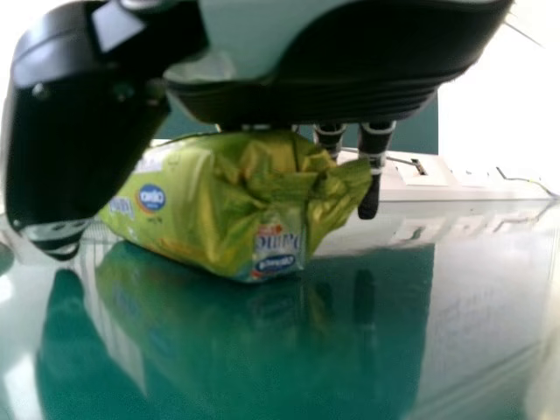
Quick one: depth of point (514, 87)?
83.7 centimetres

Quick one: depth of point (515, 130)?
84.0 centimetres

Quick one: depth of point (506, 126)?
82.2 centimetres

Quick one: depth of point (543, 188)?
73.3 centimetres

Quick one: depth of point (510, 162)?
81.1 centimetres

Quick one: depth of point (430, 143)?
70.8 centimetres

